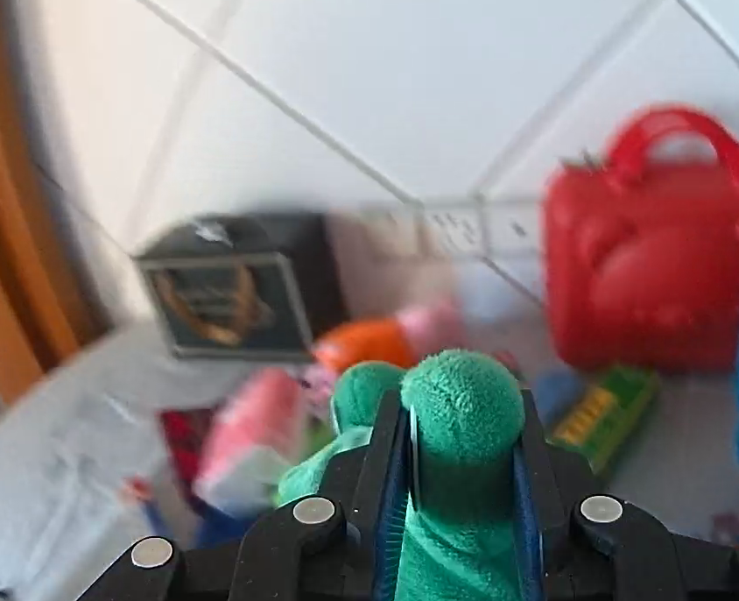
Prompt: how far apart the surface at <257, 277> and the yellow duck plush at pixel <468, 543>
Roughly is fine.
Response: 24 inches

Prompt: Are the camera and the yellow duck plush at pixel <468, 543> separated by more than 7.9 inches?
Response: no

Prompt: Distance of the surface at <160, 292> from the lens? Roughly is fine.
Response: 30 inches

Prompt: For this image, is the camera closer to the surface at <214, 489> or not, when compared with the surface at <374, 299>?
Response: yes

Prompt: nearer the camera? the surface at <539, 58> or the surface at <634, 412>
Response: the surface at <634, 412>

